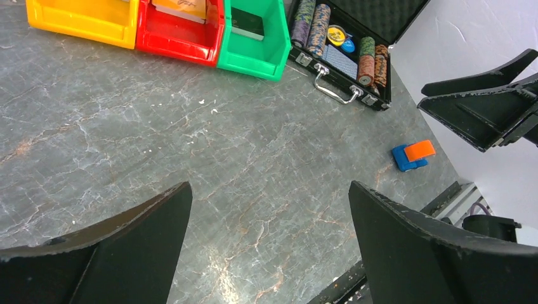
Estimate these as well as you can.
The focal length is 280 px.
Query: What's the left-right separation from the fingertips to the green bin at (247,63)?
Result: Left: 40 millimetres
Query: How far away along the pointing direction is the green bin at (247,63) from the gripper fingertips?
Result: 336 millimetres
